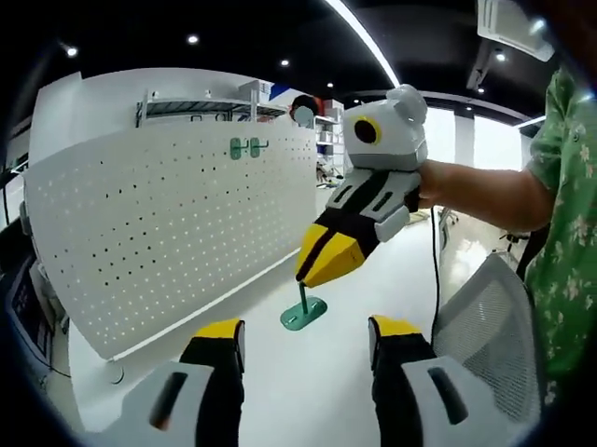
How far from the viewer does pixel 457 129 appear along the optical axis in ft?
11.812

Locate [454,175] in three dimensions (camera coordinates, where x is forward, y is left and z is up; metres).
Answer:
(0.183, -0.186, 0.064)

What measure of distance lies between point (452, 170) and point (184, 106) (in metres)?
2.715

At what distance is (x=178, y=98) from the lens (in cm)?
148.8

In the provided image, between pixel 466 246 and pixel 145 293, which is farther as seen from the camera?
pixel 466 246

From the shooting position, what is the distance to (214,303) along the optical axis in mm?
385

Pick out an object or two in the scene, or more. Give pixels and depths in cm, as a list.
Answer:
- green hook assembly [303,312]: 16.1 cm
- white perforated mounting plate [177,232]: 29.5 cm
- white table [280,391]: 21.3 cm

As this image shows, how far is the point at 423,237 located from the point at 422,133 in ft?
2.169

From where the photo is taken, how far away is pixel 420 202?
0.675ft

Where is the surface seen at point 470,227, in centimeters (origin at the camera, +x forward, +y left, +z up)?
(267.7, -309.6, 0.6)

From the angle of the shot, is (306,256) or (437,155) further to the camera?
(437,155)

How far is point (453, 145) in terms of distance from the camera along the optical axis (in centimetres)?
378.9

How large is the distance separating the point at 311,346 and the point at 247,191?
0.333 metres

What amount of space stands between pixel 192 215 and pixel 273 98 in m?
3.837

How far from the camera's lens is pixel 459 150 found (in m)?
3.760

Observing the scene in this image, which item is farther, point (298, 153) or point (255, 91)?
point (255, 91)

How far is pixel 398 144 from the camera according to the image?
138 millimetres

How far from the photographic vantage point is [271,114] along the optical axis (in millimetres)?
2994
